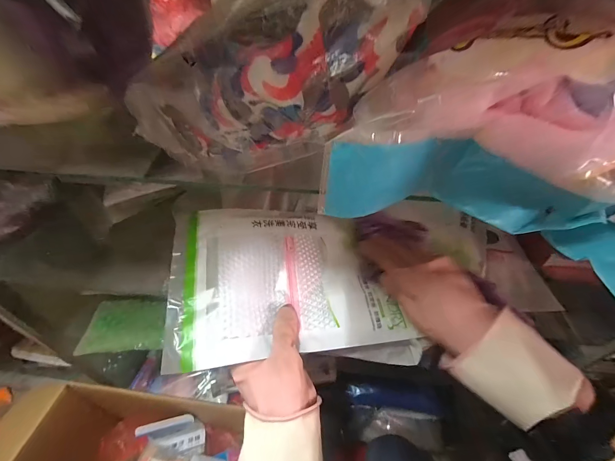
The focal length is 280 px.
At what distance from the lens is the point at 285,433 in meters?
0.230

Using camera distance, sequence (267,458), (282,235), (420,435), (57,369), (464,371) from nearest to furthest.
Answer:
(267,458) → (464,371) → (282,235) → (420,435) → (57,369)

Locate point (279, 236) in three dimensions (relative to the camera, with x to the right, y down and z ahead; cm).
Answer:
(-3.4, 0.8, 33.2)

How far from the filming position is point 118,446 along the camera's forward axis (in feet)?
2.023

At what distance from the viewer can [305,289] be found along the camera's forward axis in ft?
1.005

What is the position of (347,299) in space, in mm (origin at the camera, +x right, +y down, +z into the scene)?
(46, 78, 312)

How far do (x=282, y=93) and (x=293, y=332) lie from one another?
0.211 metres

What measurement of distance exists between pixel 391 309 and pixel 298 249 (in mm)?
127

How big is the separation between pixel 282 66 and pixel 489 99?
0.340ft

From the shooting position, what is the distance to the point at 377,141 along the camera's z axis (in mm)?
131

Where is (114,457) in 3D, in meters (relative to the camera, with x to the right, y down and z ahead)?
(-0.427, 0.504, 0.611)

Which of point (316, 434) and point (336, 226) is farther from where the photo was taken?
point (336, 226)

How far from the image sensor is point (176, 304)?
0.261 metres

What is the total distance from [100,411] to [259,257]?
0.589m

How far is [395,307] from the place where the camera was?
31.4 centimetres

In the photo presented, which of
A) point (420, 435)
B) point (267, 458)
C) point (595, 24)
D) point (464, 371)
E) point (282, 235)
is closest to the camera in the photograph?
point (595, 24)

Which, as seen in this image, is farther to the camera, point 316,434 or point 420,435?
point 420,435

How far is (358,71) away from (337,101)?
2.0 cm

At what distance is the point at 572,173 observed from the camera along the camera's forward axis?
0.132 m

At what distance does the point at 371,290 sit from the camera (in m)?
0.324

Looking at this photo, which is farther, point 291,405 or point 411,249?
point 411,249

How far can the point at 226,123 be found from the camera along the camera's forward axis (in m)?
0.194

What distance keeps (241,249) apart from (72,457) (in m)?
0.602
